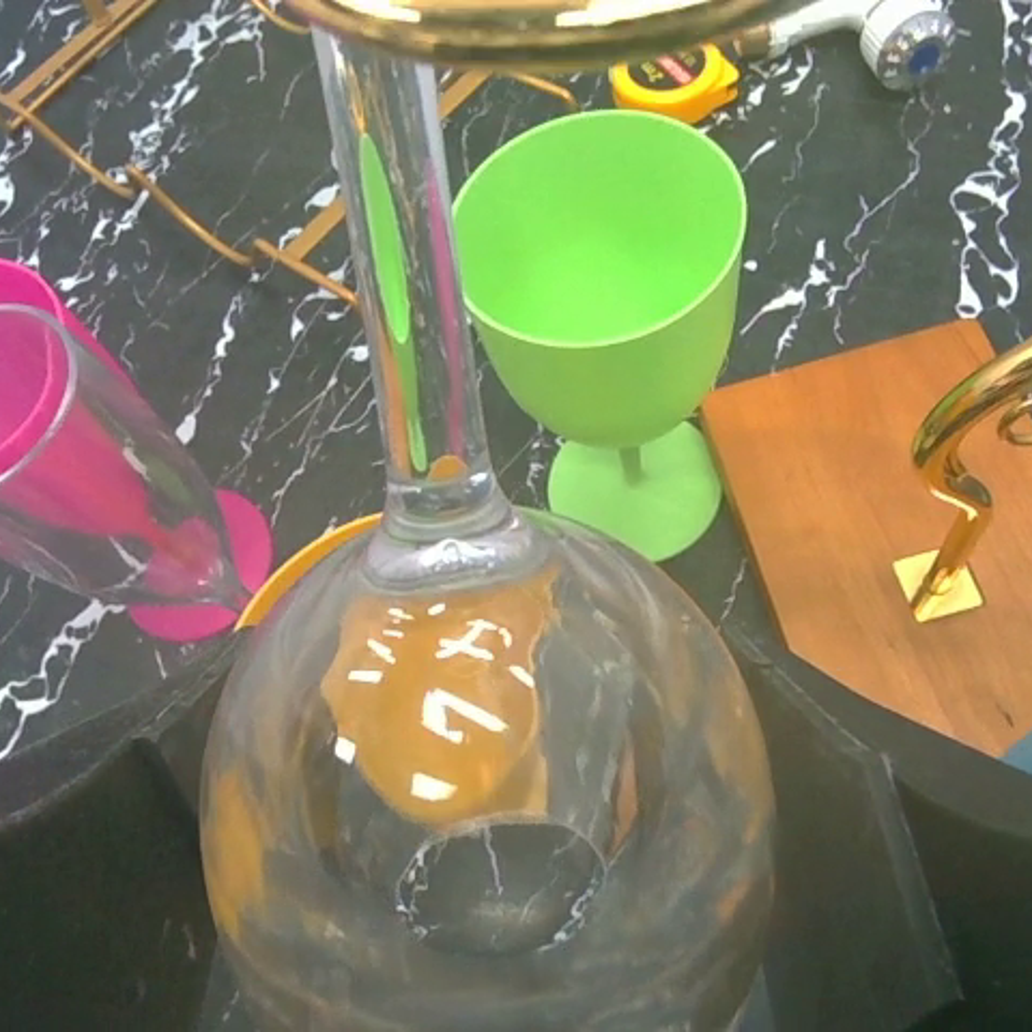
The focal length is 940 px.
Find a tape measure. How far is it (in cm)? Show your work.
Position in the image: (678, 84)
Opposite edges: (617, 103), (738, 75)
Size in the image = √((738 - 617)² + (103 - 75)²) = 124 px
Actual size ≈ 6.3 cm
Distance = focal length × actual size / size in the image = 940 × 6.3 / 124 = 47.8 cm
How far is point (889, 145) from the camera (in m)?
0.457
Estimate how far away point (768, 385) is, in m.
0.391
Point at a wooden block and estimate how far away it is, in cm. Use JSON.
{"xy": [987, 667], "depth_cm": 33.0}
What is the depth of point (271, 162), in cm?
52.9
